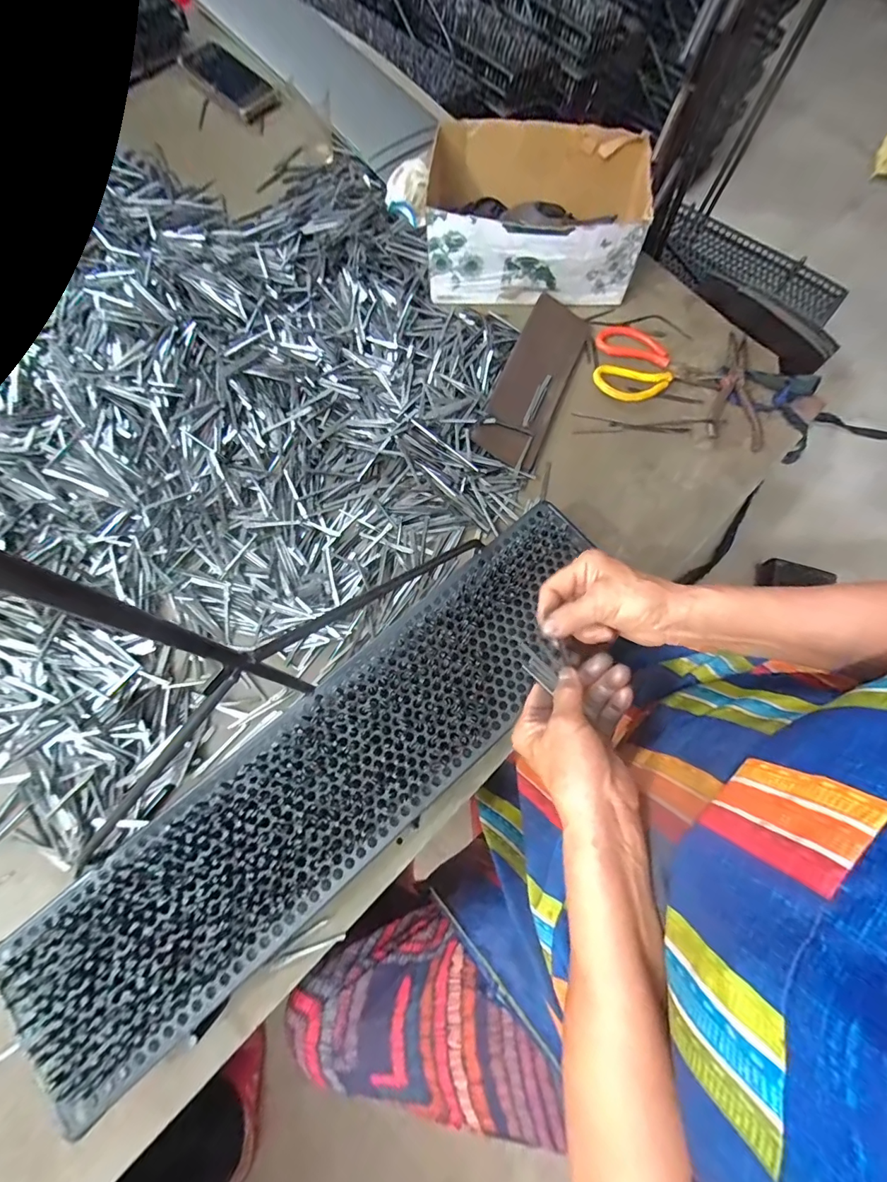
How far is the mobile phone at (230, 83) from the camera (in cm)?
77.1
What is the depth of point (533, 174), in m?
0.562
